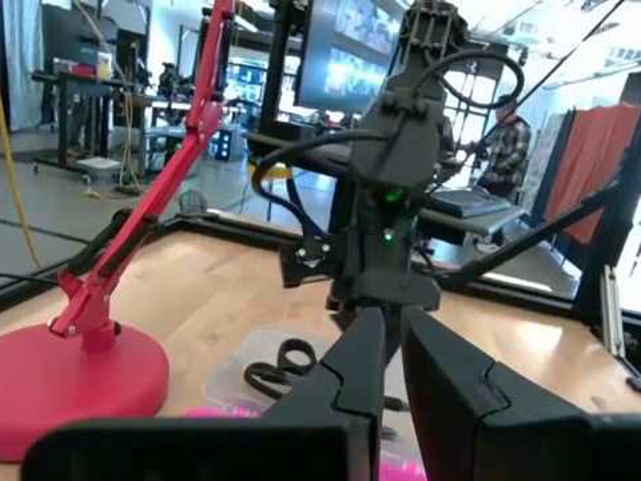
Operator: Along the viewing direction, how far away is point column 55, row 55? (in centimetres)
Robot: Depth: 408.4 cm.
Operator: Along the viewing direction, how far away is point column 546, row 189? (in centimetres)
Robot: Depth: 407.5 cm.
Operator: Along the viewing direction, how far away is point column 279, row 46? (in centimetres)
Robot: Depth: 127.5 cm.
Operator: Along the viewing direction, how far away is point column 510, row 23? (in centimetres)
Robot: Depth: 434.2 cm.
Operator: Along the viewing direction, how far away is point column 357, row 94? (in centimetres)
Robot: Depth: 146.6 cm.
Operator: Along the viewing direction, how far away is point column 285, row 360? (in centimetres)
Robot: Depth: 39.8 cm.
